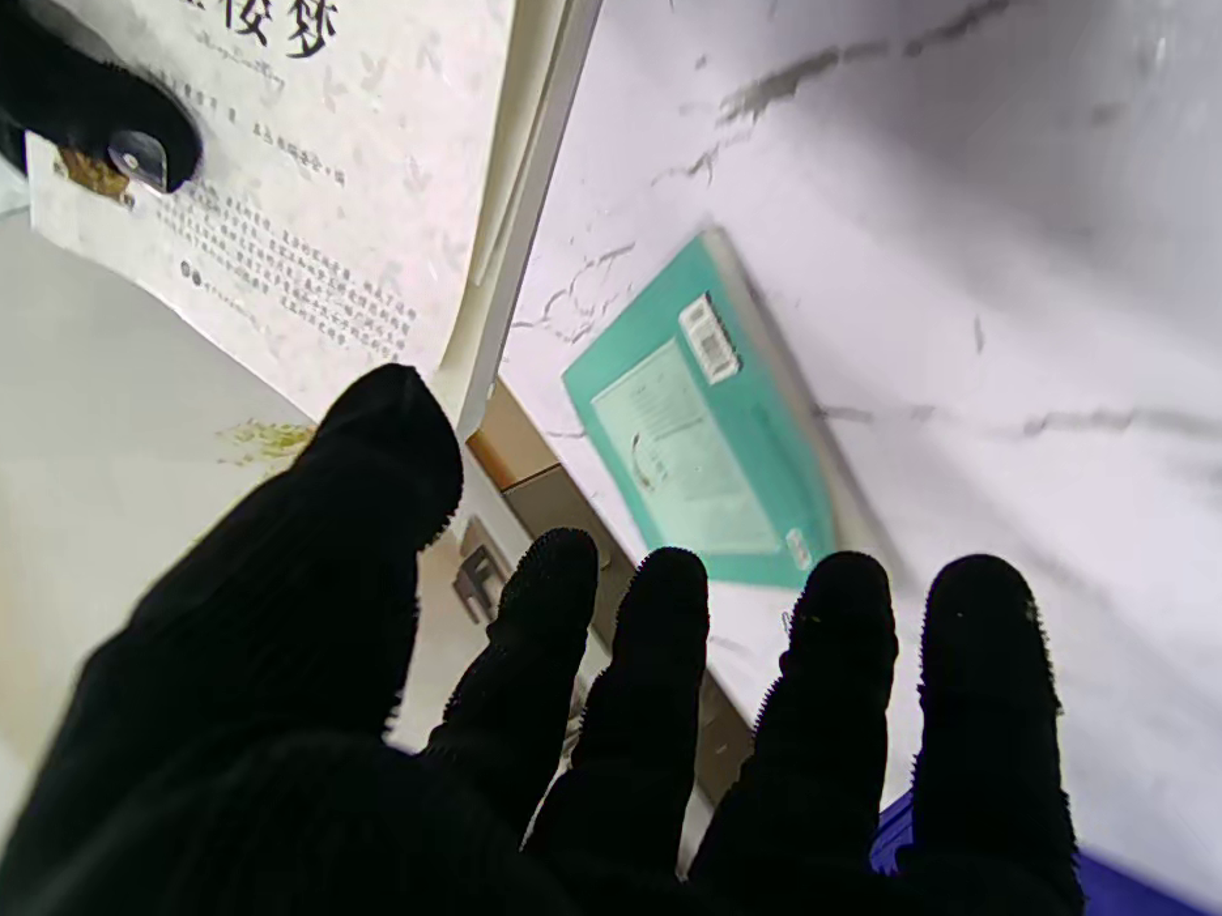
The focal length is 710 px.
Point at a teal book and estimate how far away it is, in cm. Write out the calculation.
Location: (686, 391)
Endpoints: (636, 296), (785, 585)
Size in pixels = √((785 − 636)² + (585 − 296)²) = 325 px
Actual size ≈ 14.3 cm
Depth = focal length × actual size ÷ size in pixels = 710 × 14.3 ÷ 325 = 31.2 cm
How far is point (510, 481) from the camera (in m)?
0.75
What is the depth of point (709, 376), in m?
0.29
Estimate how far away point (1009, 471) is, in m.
0.19
